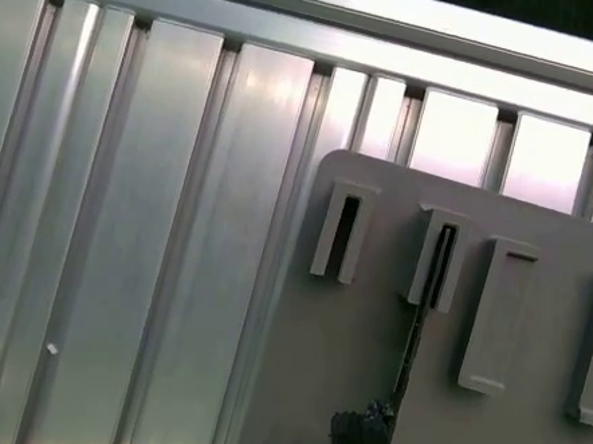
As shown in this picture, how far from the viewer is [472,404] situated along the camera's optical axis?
0.684ft

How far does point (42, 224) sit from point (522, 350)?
0.669 ft

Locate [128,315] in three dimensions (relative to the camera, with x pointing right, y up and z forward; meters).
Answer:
(-0.070, -0.039, 0.225)

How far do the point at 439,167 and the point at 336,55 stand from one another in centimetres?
6.3

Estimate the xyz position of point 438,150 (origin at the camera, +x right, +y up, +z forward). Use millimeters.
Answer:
(59, 29, 217)

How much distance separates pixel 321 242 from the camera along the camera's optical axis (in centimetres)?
19.0

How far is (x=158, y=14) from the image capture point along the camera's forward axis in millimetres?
224

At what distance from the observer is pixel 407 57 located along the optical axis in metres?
0.218

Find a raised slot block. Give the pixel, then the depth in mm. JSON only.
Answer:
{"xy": [436, 266], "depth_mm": 184}

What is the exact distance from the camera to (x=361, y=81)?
22.0 centimetres

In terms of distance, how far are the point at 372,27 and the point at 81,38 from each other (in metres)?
0.123

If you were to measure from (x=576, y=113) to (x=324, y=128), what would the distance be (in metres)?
0.105

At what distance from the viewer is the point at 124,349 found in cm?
22.5

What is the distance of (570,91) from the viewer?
214mm

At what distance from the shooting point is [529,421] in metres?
0.207

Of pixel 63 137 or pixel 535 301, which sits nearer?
pixel 535 301
